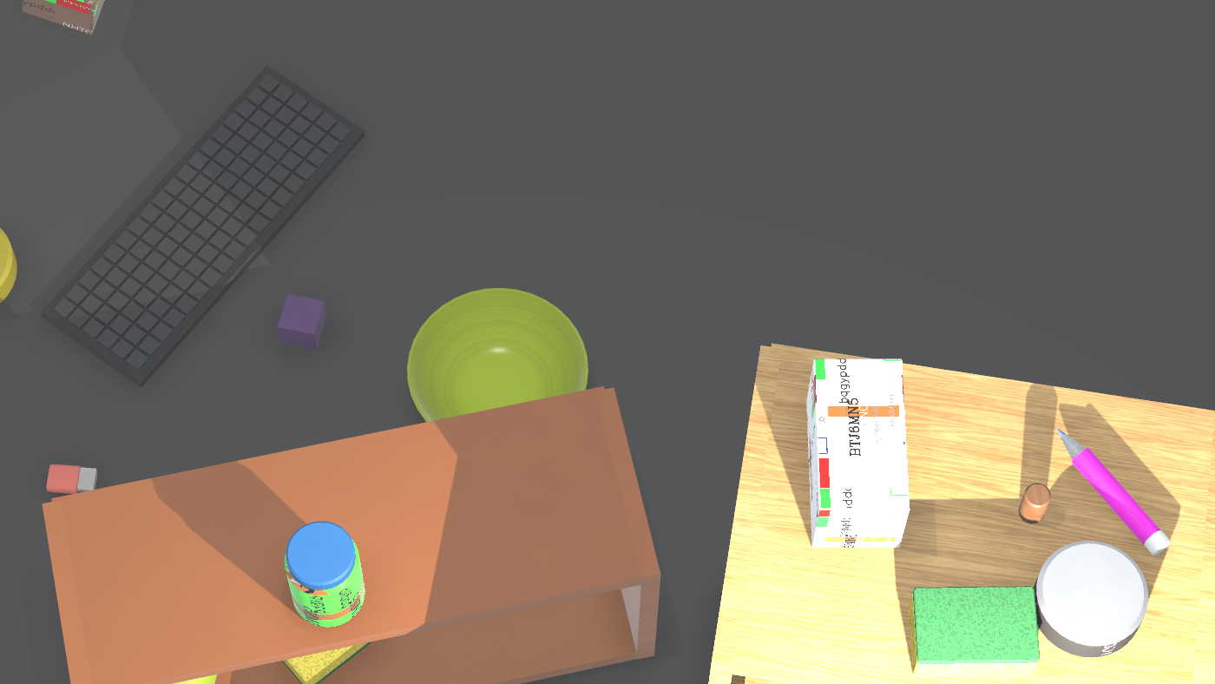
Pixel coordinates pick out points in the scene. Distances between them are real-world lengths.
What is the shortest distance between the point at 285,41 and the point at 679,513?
0.672 metres

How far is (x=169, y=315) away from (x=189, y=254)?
0.230 ft

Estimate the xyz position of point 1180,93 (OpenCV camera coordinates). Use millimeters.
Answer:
(601, -261, 3123)

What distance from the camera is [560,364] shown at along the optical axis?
9.713 ft

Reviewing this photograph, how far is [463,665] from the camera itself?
2.828 m

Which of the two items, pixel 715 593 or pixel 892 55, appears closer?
pixel 715 593

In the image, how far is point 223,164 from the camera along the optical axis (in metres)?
3.054

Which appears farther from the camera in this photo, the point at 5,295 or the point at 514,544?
the point at 5,295

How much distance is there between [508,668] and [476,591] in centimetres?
20.4

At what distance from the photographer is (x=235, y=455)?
293.6cm

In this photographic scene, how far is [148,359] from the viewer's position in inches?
116.66

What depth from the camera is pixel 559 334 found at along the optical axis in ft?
9.704

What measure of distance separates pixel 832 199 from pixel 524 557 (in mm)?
611

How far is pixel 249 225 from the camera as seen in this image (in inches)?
119.10

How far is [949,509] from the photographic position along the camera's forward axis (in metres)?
2.322

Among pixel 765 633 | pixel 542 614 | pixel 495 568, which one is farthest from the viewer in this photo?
pixel 542 614

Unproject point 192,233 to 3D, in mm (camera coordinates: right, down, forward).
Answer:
(-421, -110, 3020)
